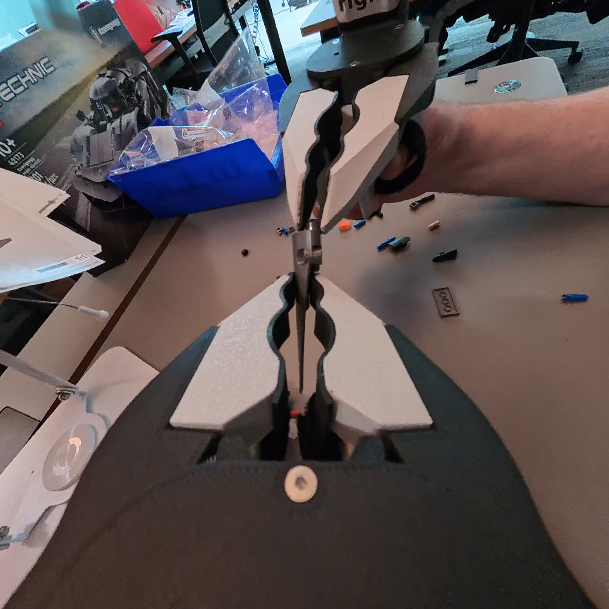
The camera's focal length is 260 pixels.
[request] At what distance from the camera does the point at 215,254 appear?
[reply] 40.9 centimetres
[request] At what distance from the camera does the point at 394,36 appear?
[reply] 15.6 centimetres
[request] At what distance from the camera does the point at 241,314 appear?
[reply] 10.0 centimetres
